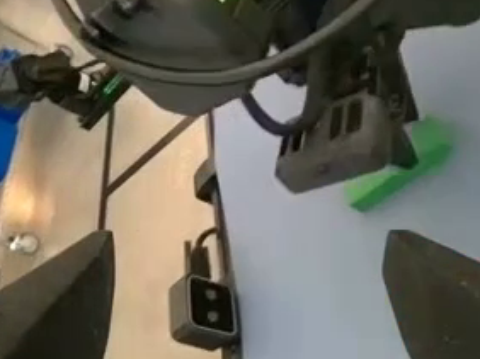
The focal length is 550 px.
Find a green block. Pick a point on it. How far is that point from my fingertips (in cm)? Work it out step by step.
Where the fingertips would meet: pixel (249, 252), depth ≈ 10.9 cm
Green block: pixel (429, 140), depth ≈ 33.8 cm
Ahead = object depth - fingertip depth = 33.8 - 10.9 = 22.9 cm
Right of the fingertips ≈ 13.3 cm
Down from the fingertips ≈ -3.0 cm
Total distance = √(ahead² + right² + down²) = √(22.9² + 13.3² + (-3.0)²) = 26.7 cm
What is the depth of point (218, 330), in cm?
40.5
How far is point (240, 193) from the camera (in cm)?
48.8
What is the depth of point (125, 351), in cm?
198.7
